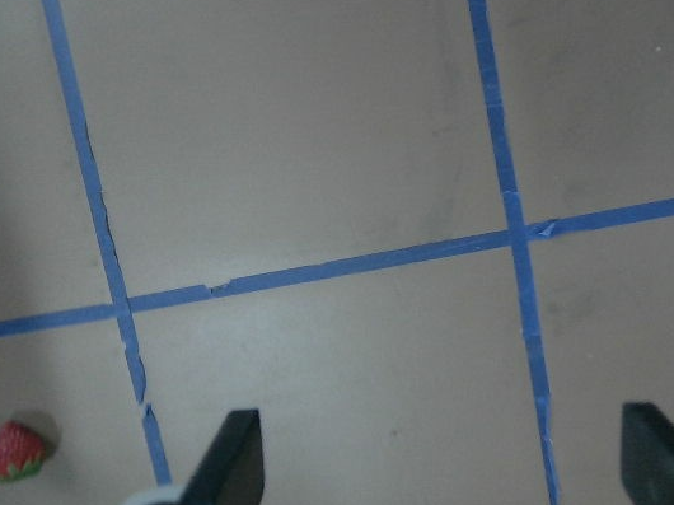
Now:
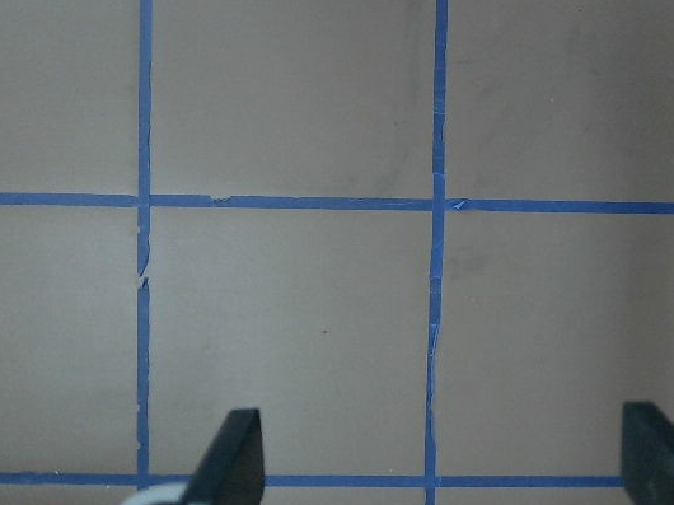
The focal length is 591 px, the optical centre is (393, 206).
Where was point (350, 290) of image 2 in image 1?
[418, 374]
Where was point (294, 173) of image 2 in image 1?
[308, 232]
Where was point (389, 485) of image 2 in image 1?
out of view
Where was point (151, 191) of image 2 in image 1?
[128, 293]
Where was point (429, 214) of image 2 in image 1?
[506, 251]
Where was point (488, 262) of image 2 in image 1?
[605, 301]
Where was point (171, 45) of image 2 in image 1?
[105, 93]
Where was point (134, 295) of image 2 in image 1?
[139, 429]
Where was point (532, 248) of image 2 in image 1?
[664, 270]
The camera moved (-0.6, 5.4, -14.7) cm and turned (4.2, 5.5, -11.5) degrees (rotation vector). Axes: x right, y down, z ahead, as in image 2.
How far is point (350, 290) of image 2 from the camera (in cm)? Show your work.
Match in image 1: (418, 374)
Lens distortion: small
Without the rotation = (418, 374) rotated by (-4.2, -5.5, 11.5) degrees = (322, 418)
Parallax in y = 418 - 290 = 128 px
Pixels from centre = 418 - 206 = 212 px
Depth = (focal length * move down - pixels from centre * move ahead) / parallax = (591 * 5.4 - 212 * (-14.7)) / 128 = (3191.4 - (-3116.4)) / 128 = 6307.8 / 128 = 49.3 cm
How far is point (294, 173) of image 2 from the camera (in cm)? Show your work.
Match in image 1: (308, 232)
Lens distortion: small
Without the rotation = (308, 232) rotated by (-4.2, -5.5, 11.5) degrees = (241, 253)
Parallax in y = 253 - 173 = 80 px
Pixels from centre = 253 - 206 = 47 px
Depth = (focal length * move down - pixels from centre * move ahead) / parallax = (591 * 5.4 - 47 * (-14.7)) / 80 = (3191.4 - (-690.9)) / 80 = 3882.3 / 80 = 48.5 cm
